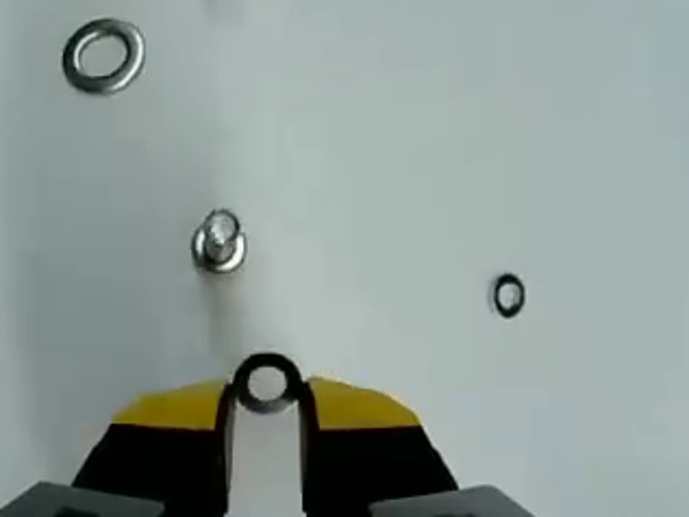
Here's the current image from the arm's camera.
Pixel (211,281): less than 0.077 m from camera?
nope
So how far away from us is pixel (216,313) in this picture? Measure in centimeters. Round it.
Maybe 17 cm.
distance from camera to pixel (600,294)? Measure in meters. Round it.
Its depth is about 0.23 m.
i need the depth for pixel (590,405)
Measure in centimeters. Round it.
Somewhere near 22 cm.
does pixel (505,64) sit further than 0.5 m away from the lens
nope
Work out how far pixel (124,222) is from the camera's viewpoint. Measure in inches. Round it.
6 in.
